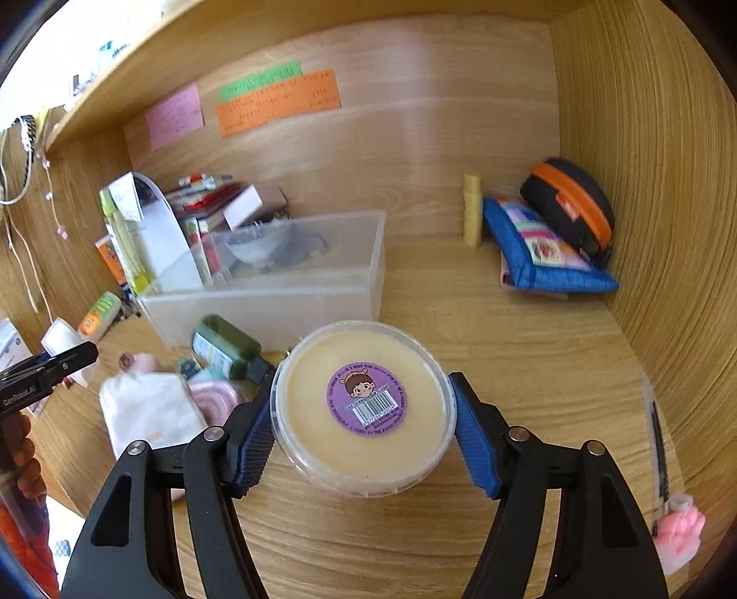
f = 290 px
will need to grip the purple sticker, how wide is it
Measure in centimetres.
2.8 cm
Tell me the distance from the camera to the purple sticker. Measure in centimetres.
9.5 cm
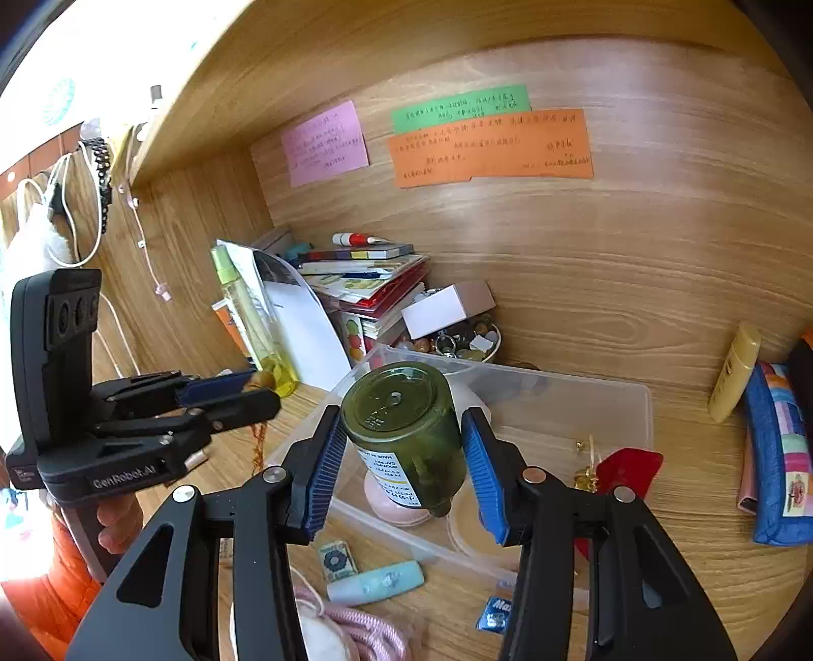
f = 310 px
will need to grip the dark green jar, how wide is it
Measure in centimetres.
3.7 cm
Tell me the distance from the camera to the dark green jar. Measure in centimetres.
10.2 cm
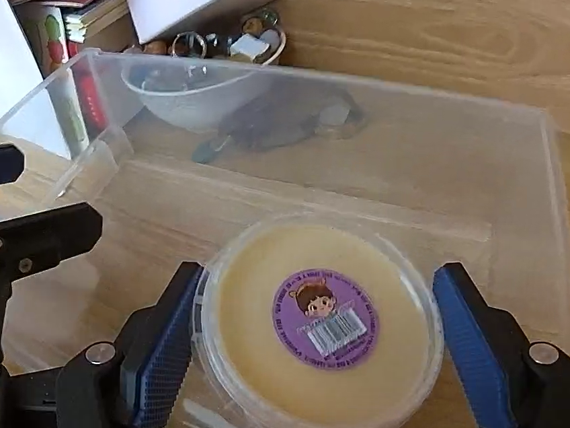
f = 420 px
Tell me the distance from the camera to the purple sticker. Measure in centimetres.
10.7 cm
